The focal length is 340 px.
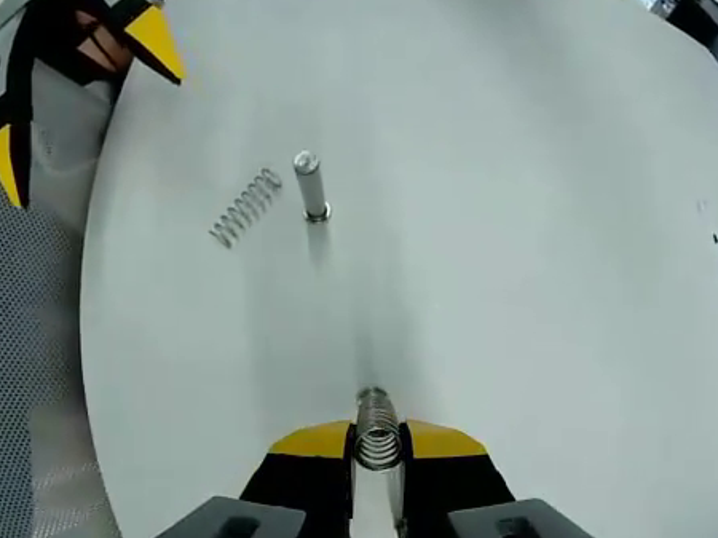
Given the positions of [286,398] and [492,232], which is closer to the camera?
[286,398]

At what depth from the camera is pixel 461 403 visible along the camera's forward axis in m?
0.17

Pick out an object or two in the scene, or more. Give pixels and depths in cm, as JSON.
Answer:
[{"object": "spring", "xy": [377, 431], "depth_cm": 11.2}]

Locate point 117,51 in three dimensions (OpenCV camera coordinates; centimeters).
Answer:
(-25.2, -22.8, 22.8)

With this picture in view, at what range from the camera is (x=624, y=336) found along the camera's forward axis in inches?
7.09

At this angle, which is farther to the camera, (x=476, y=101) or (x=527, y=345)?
(x=476, y=101)

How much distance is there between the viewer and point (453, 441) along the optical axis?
88mm

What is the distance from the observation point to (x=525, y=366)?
0.575 feet

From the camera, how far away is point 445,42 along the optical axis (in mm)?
244

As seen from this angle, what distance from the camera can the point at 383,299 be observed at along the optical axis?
18.5cm

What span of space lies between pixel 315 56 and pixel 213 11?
0.532 feet

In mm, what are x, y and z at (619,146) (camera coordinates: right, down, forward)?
(235, -114, 224)

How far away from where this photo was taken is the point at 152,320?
0.585 feet

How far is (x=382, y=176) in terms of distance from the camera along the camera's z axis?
205mm

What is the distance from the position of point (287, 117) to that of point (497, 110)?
6.12 inches

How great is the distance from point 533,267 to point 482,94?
0.14m

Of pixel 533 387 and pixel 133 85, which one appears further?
pixel 133 85

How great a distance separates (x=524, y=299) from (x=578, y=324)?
0.147ft
